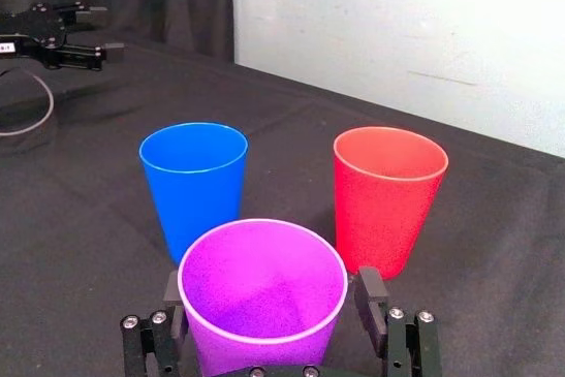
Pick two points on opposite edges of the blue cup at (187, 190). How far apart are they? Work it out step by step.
Actual span: about 5.6 cm
Opposite edges: (153, 201), (244, 173)
Span in pixels = sqrt((244 - 153)^2 + (201 - 173)^2) = 95 px
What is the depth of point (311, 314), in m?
0.183
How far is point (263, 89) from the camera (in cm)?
55.7
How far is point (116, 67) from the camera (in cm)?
64.7
